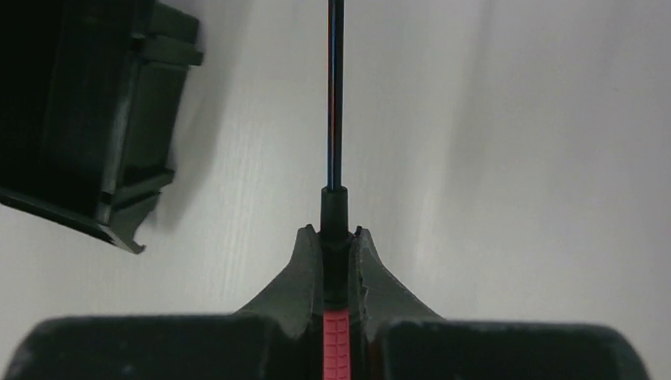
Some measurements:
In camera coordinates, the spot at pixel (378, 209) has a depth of 31.1 cm.
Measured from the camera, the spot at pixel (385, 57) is 28.9 cm away.
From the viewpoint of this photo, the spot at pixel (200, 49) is 30.3 cm away.
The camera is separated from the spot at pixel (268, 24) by 29.4 cm.
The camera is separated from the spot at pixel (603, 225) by 29.4 cm.
